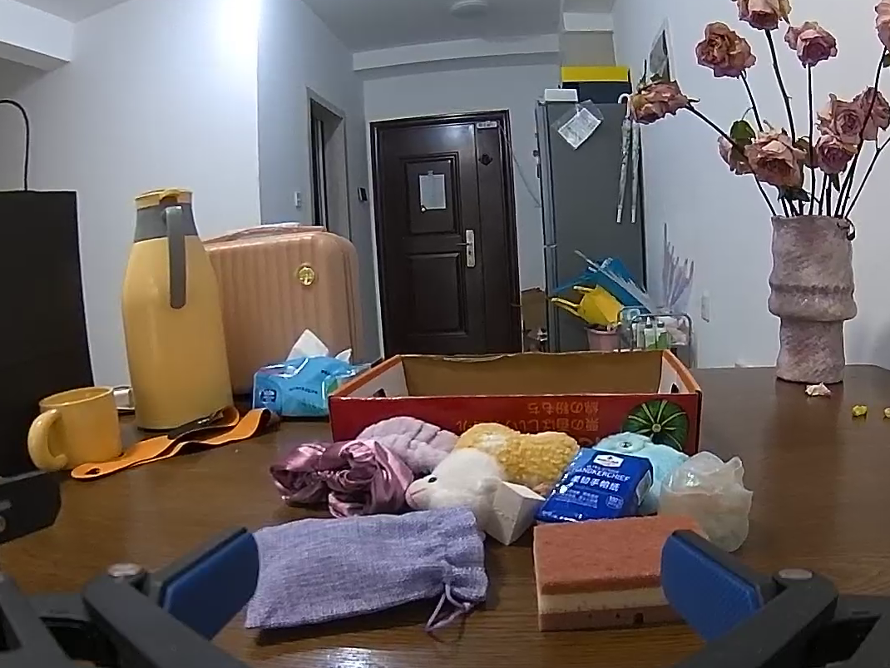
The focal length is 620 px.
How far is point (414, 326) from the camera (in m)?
5.20
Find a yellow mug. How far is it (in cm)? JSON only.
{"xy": [75, 428], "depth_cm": 57.7}
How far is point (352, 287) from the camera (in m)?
0.91
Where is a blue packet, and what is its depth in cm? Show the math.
Position in the image: (601, 484)
Edge pixels: (555, 484), (650, 484)
Apparent span = 650 − 555 = 95 px
Real span ≈ 6.5 cm
Depth = focal length × real span ÷ apparent span = 620 × 6.5 ÷ 95 = 42.4 cm
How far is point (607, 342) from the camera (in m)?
2.91
